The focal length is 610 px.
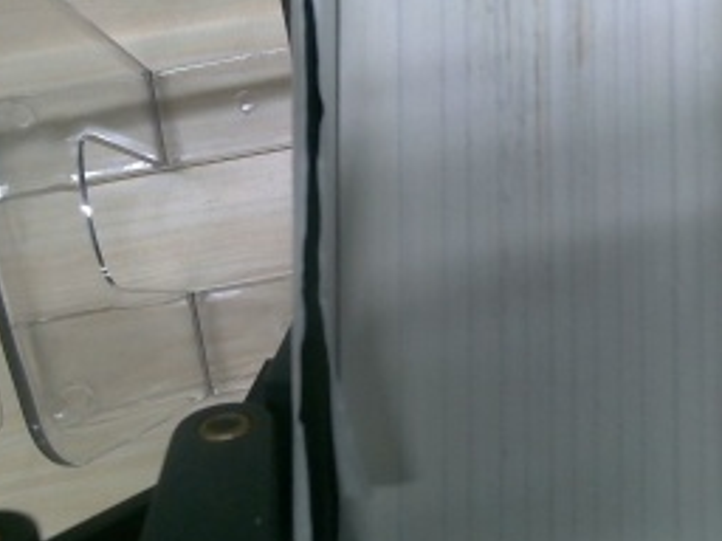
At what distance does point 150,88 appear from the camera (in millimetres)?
271

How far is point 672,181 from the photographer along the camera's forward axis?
2.33 inches

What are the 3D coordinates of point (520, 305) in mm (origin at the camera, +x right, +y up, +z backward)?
(16, -4, -61)

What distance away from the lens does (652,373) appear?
6.0cm

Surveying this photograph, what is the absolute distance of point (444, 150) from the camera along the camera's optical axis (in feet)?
0.203

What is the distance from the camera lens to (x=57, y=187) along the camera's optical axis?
27.3cm

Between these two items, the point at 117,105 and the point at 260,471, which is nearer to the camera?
the point at 260,471

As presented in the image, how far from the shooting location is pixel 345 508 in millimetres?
65

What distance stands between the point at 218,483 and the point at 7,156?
255mm

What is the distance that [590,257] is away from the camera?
0.060m

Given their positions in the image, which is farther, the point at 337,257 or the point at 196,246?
the point at 196,246

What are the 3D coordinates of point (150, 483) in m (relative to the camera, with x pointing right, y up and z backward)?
(-0.090, -0.092, -0.272)

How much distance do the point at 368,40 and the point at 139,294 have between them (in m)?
0.232

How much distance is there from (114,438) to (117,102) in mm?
143

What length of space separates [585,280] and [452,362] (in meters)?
0.016

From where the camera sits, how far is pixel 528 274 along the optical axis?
2.41 inches

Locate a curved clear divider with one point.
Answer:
[88,229]
